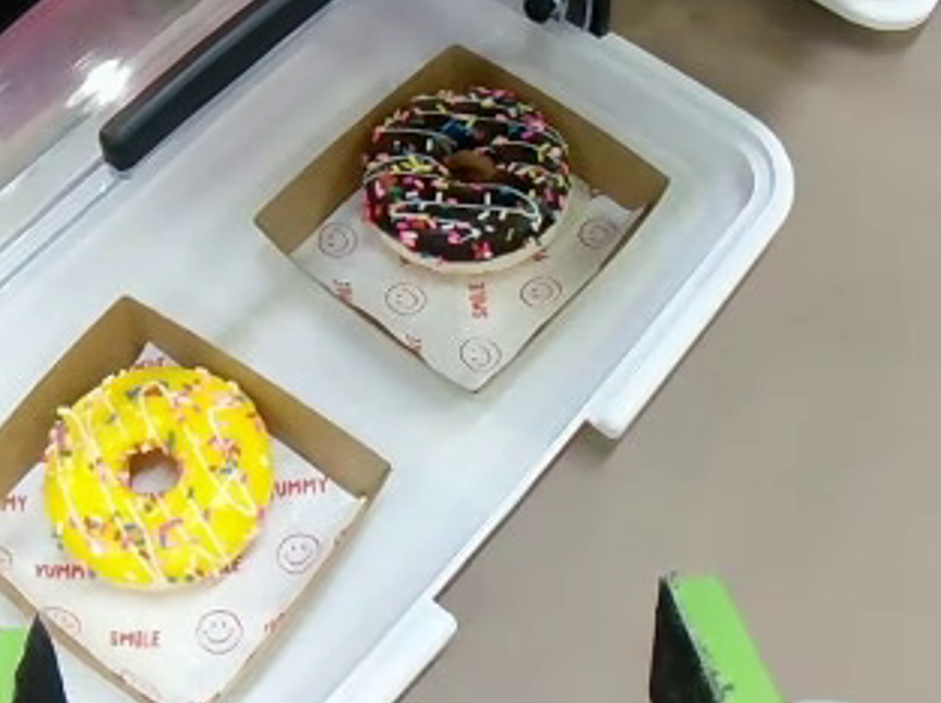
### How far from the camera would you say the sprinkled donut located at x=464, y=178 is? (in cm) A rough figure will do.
About 47cm

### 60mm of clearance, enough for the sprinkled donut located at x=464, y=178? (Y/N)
N

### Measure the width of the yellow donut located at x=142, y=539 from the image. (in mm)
About 91mm

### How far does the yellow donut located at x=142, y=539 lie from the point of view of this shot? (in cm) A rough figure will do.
About 41cm

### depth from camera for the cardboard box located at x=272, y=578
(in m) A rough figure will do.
About 0.43m

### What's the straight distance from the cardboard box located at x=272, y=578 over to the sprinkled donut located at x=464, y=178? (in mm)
About 190mm

